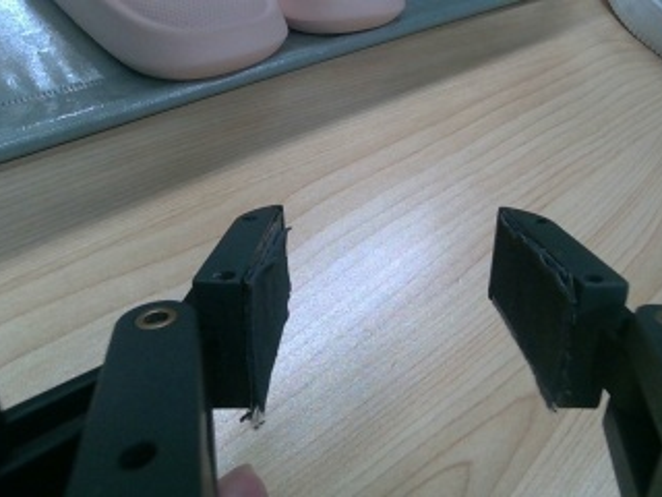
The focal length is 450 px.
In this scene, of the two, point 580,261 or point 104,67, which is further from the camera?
point 104,67

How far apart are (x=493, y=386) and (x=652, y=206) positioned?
0.162 meters

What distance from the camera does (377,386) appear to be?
16.2 centimetres

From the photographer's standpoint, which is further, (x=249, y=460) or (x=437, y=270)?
(x=437, y=270)

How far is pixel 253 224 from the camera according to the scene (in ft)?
0.333

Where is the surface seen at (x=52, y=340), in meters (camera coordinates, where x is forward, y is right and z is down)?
(0.154, -0.091, 0.030)

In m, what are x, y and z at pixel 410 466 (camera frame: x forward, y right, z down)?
(0.149, 0.027, 0.073)

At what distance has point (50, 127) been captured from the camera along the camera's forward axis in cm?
19.4

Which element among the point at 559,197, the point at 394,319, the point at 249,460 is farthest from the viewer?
the point at 559,197

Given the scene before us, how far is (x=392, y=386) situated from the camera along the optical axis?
0.163m

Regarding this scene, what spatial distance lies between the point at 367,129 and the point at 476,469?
16.5cm

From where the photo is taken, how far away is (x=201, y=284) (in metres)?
0.080

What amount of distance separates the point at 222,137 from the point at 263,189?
0.035 metres

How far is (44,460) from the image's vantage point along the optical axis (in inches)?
2.58

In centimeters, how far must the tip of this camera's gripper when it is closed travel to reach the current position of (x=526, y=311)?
3.2

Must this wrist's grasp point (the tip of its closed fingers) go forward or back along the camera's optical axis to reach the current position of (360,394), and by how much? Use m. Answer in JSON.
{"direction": "forward", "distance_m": 0.049}

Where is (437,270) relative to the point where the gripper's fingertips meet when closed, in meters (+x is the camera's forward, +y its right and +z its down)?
(0.084, 0.029, 0.007)

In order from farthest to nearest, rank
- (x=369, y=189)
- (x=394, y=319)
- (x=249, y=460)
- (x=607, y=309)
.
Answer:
(x=369, y=189), (x=394, y=319), (x=249, y=460), (x=607, y=309)

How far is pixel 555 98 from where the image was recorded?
0.285 m

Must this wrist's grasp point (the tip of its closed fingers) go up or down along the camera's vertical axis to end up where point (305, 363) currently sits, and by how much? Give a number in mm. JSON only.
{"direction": "down", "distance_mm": 39}

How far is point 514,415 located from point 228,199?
14.4 centimetres

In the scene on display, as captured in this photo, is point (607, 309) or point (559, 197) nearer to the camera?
point (607, 309)

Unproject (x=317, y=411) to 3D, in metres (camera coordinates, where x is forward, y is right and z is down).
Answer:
(0.154, -0.004, 0.056)

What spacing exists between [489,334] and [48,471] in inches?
6.13

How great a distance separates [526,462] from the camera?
15.5 centimetres

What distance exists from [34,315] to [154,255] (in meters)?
0.042

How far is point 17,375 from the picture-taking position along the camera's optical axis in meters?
0.146
